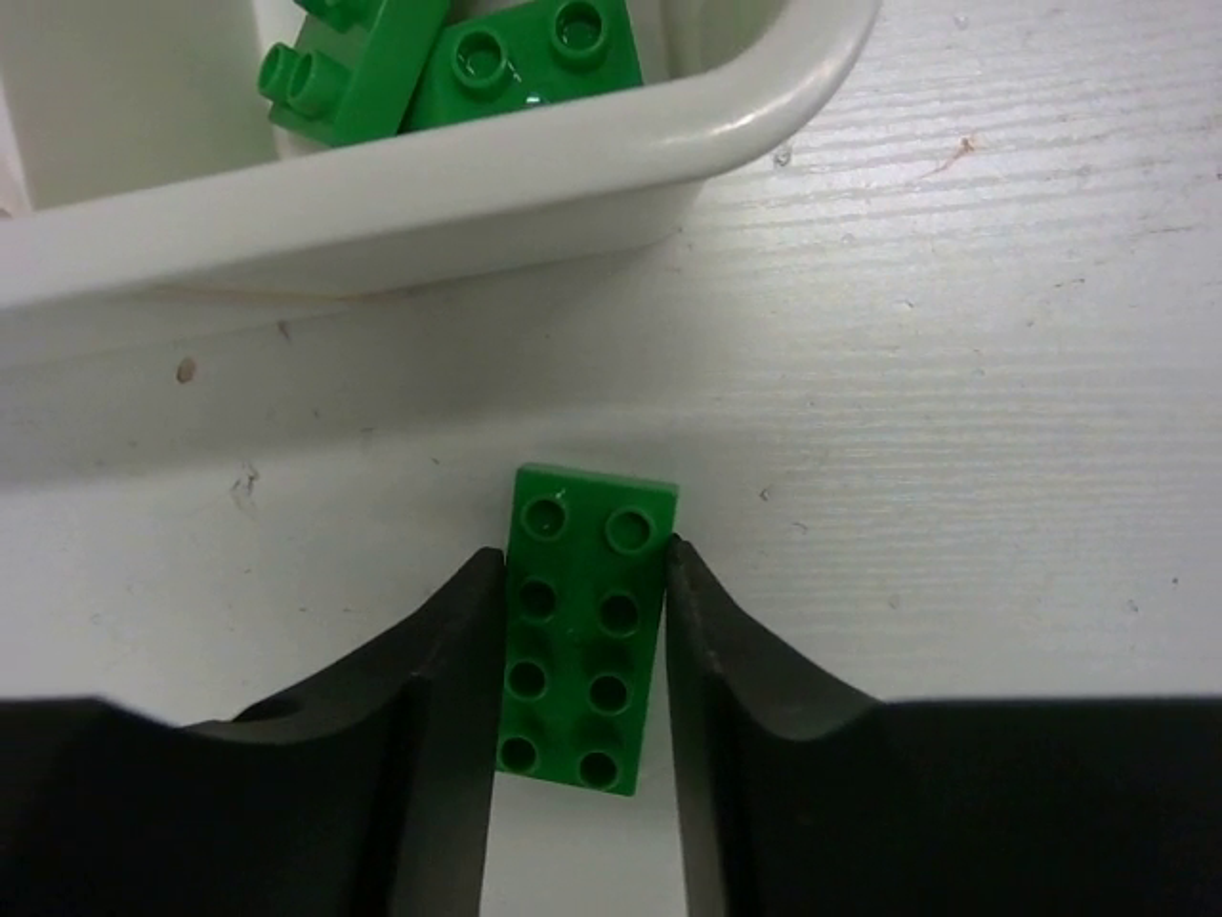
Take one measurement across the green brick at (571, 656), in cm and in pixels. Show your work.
True span ≈ 6.1 cm
Opposite edges: (554, 781), (598, 475)
Span in the image = √((598 − 554)² + (781 − 475)²) = 309 px
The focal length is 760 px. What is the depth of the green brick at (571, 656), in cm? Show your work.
Distance from the camera = focal length × true span ÷ span in the image = 760 × 6.1 ÷ 309 = 15.0 cm
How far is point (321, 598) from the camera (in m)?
0.16
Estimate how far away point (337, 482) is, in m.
0.16
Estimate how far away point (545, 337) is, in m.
0.15
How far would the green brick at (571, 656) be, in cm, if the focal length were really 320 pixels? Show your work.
Distance from the camera = focal length × true span ÷ span in the image = 320 × 6.1 ÷ 309 = 6.3 cm
